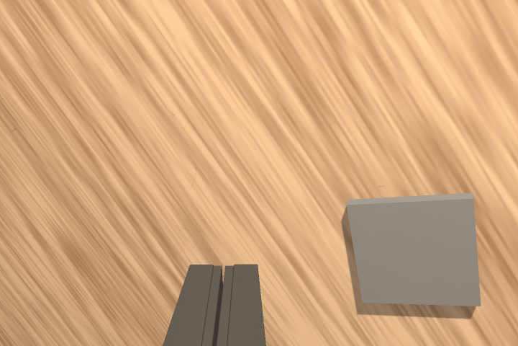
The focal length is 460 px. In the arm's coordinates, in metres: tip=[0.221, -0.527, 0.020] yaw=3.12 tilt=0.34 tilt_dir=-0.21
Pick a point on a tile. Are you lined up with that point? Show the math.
Tile: pixel (416, 249)
Going straight down, the gripper lands at: (320, 154)
Offset right in the image ≈ 0.048 m
Offset up in the image ≈ -0.038 m
Image right, in the arm's axes = (cos(yaw), sin(yaw)) = (cos(3.12), sin(3.12)) = (-1.000, 0.022)
Image up, in the arm's axes = (-sin(yaw), cos(yaw)) = (-0.022, -1.000)
Move = offset right × image right + offset up × image up = 0.048 × (-1.000, 0.022) + (-0.038) × (-0.022, -1.000) = (-0.047, 0.039) m
Goal = tip + move = (0.221, -0.527) + (-0.047, 0.039) = (0.174, -0.488) m
Length of the move = √((-0.047)² + 0.039²) = 0.061 m
Lined up (within 0.02 m)? 0.061 ≥ 0.02, so no
